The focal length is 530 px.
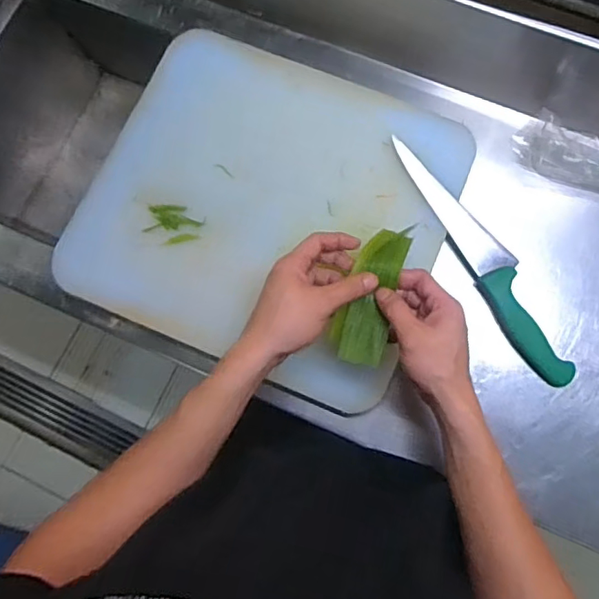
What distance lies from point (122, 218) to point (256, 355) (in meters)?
0.268

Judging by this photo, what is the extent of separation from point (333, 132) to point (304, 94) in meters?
0.061

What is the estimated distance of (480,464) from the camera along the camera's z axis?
435mm

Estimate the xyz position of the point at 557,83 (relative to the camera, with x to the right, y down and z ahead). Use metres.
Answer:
(0.288, -0.240, 0.530)

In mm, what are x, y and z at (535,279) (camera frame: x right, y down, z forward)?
(266, -22, 566)

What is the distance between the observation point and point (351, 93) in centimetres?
59.7

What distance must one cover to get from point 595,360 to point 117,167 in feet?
1.884

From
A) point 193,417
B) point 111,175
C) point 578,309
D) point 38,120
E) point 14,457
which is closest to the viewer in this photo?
point 193,417

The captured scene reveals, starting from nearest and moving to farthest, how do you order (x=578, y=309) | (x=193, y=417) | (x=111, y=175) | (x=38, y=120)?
(x=193, y=417), (x=578, y=309), (x=111, y=175), (x=38, y=120)

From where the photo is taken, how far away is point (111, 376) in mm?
1576

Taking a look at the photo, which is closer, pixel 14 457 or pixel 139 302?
pixel 139 302

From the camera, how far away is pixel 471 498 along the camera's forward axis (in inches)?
17.26

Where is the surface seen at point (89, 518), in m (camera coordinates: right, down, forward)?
(-0.146, 0.151, 0.430)

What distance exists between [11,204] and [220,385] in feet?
2.267

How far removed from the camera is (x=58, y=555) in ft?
1.379

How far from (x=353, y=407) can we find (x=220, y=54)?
433 millimetres

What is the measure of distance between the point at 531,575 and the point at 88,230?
54.0cm

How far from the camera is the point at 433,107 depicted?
599 mm

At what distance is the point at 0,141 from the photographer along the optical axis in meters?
0.891

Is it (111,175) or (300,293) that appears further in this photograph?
(111,175)

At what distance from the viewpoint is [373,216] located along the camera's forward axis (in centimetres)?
57.8

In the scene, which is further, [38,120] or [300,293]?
[38,120]

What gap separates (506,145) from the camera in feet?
1.925
